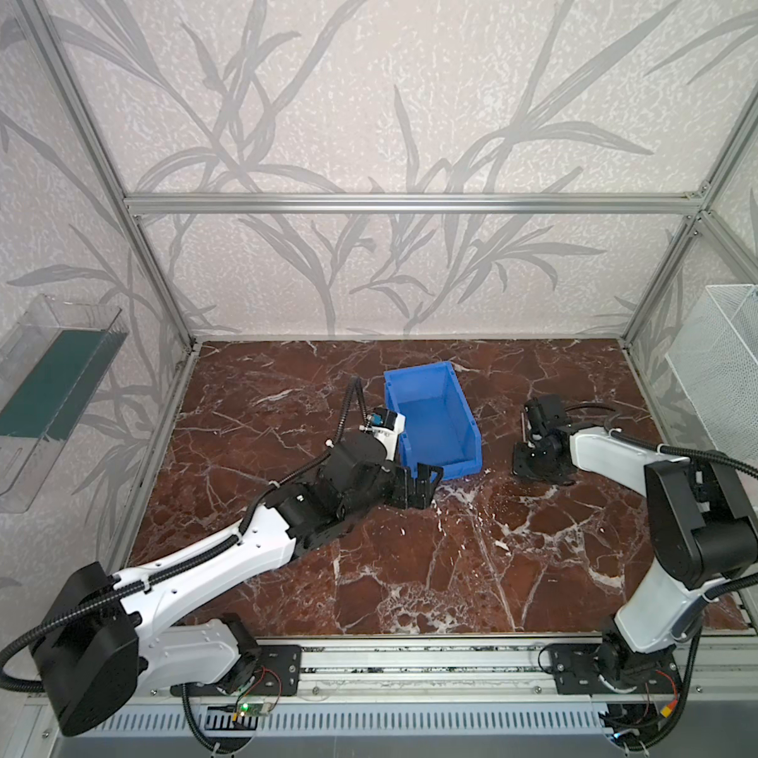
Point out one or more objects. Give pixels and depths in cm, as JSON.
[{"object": "green circuit board", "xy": [255, 709], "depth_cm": 71.3}, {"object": "aluminium frame horizontal bar", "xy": [659, 203], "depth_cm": 95.6}]
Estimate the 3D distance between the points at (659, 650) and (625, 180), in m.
0.852
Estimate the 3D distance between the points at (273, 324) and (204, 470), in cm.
43.1
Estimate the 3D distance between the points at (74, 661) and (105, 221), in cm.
81.2
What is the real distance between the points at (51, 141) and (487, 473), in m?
1.005
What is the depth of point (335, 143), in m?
0.894
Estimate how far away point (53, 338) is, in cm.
78.9
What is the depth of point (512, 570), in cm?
86.0
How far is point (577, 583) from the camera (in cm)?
84.9
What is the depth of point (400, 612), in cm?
81.5
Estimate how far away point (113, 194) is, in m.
0.920
